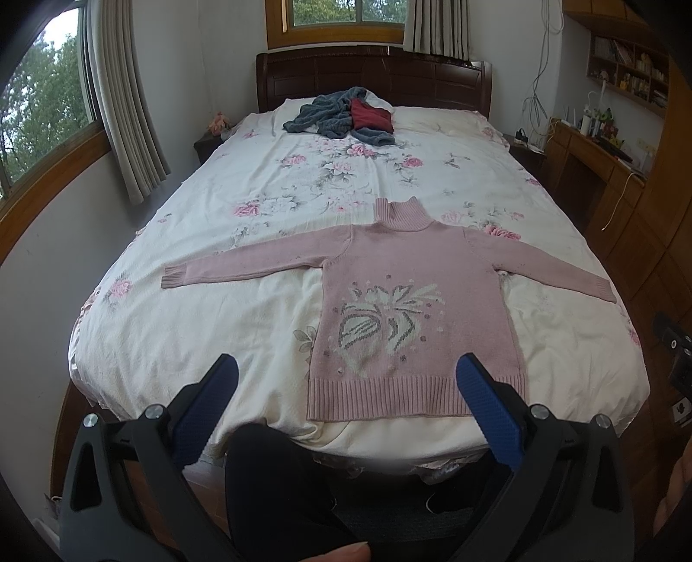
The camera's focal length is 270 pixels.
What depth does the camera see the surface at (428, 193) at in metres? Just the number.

0.891

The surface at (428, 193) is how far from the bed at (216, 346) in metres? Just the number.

0.828

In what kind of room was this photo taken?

A bedroom

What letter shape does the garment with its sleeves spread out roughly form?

A T shape

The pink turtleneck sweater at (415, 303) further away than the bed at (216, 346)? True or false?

True.

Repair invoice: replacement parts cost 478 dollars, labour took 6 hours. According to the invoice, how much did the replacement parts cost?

478 dollars

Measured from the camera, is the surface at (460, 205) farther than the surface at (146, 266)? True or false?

True.

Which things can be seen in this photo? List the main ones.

Bed, sweater, headboard, crumpled clothes, curtains, windows, wooden desk, shelves

